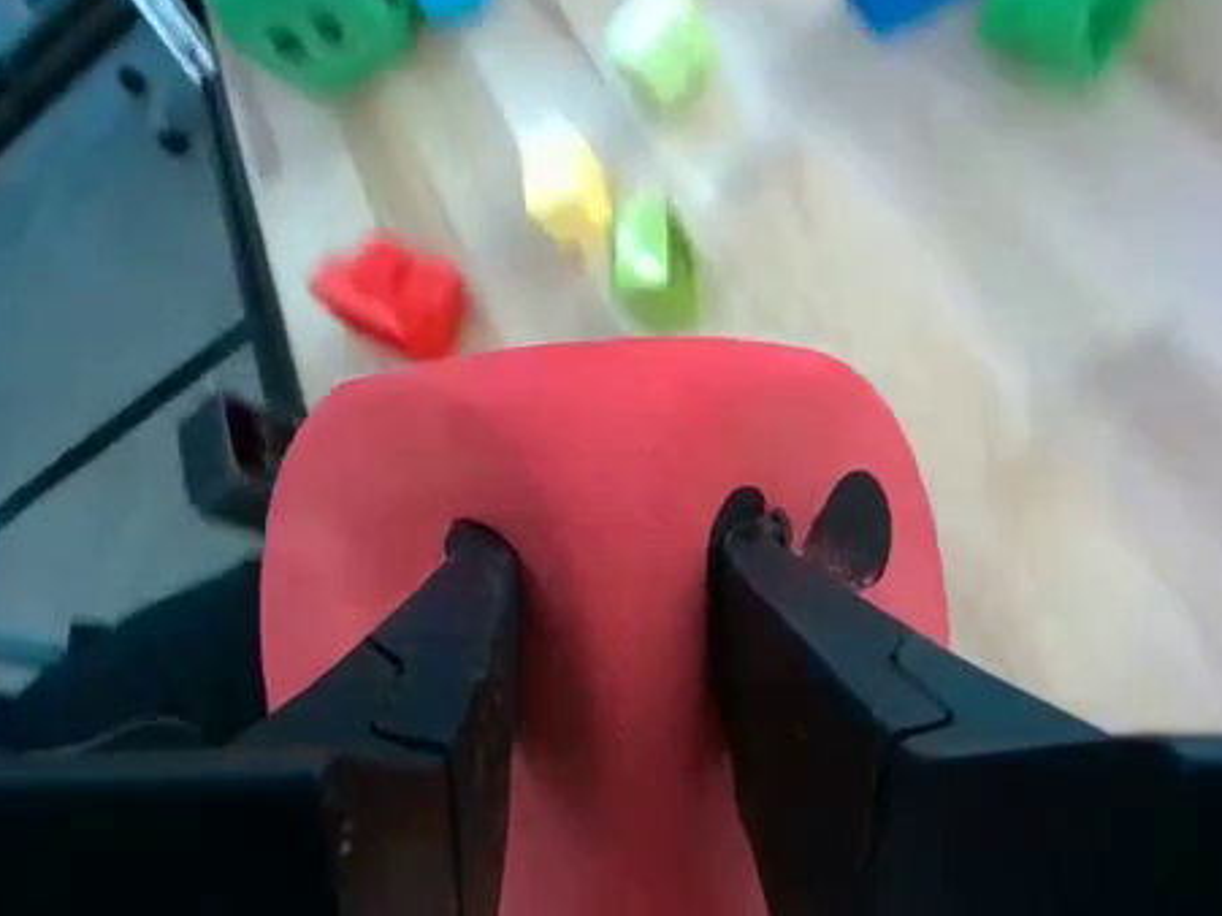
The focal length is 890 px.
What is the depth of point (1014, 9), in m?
0.268
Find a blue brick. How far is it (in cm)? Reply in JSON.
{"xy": [887, 4], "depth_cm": 30.6}
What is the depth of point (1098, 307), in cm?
25.1
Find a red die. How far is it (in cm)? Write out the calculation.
Pixel: (388, 288)
Edges: (371, 338), (413, 253)
Size in the image = sqrt((413 - 371)^2 + (338 - 253)^2) = 95 px
Actual size ≈ 4.0 cm
Depth = focal length * actual size / size in the image = 890 * 4.0 / 95 = 37.5 cm
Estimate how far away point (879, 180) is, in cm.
29.9
